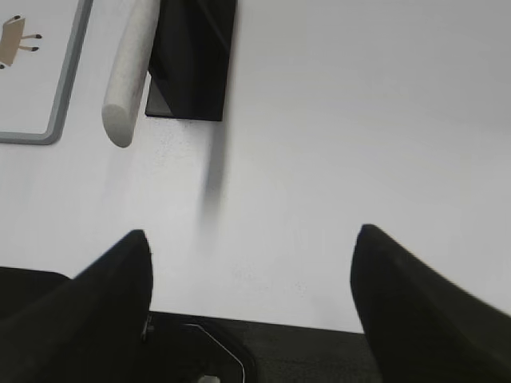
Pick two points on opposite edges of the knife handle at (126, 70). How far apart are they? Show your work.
Real size ≈ 2.0 cm
Edge pixels: (113, 67), (145, 75)
Size in pixels = √((145 − 113)² + (75 − 67)²) = 33 px
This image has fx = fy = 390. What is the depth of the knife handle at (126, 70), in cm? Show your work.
Distance from the camera = focal length × real size / size in pixels = 390 × 2.0 / 33 = 23.6 cm
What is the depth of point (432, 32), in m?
0.414
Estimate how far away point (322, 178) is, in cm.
37.6
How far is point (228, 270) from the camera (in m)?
0.355
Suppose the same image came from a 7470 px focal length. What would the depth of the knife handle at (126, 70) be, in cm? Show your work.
Distance from the camera = focal length × real size / size in pixels = 7470 × 2.0 / 33 = 452.7 cm
